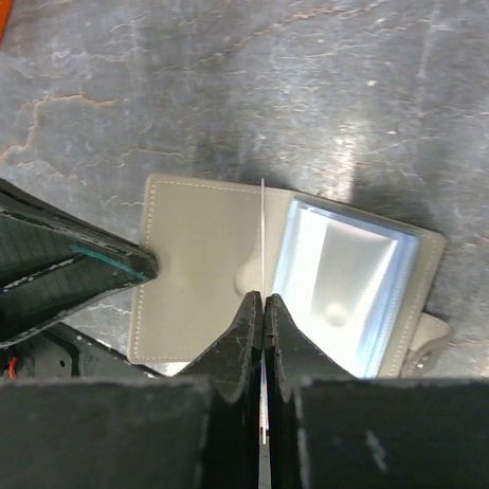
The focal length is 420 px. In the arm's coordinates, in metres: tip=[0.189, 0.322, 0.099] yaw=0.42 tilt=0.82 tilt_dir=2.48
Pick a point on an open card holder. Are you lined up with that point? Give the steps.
Open card holder: pixel (197, 265)
Going straight down, the gripper lands at: (331, 263)
Offset right in the picture ≈ -0.064 m
Offset up in the picture ≈ 0.000 m
Picture right, in the arm's axes = (cos(yaw), sin(yaw)) = (cos(0.42), sin(0.42)) = (0.913, 0.408)
Picture up, in the arm's axes = (-sin(yaw), cos(yaw)) = (-0.408, 0.913)
Move = offset right × picture right + offset up × picture up = -0.064 × (0.913, 0.408) + 0.000 × (-0.408, 0.913) = (-0.058, -0.026) m
Goal = tip + move = (0.189, 0.322) + (-0.058, -0.026) = (0.131, 0.296) m
Distance to move = √((-0.058)² + (-0.026)²) = 0.064 m
Lined up (within 0.02 m)? 0.064 ≥ 0.02, so no
